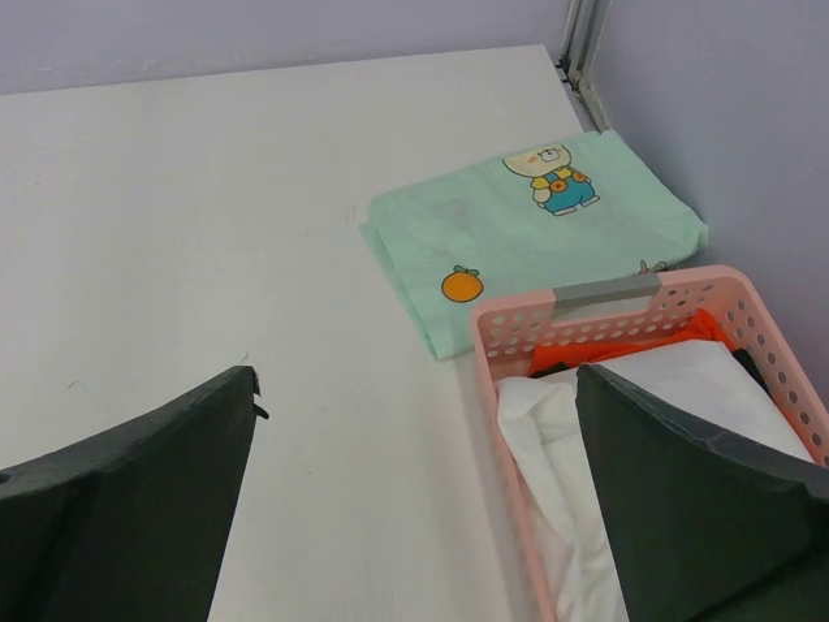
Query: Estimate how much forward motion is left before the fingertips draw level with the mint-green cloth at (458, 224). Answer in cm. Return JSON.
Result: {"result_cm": 31.7}
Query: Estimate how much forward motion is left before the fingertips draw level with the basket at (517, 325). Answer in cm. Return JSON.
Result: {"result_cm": 17.0}
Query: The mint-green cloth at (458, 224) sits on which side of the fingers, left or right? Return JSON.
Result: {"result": "right"}
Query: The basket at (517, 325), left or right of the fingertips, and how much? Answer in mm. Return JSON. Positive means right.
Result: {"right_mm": 72}
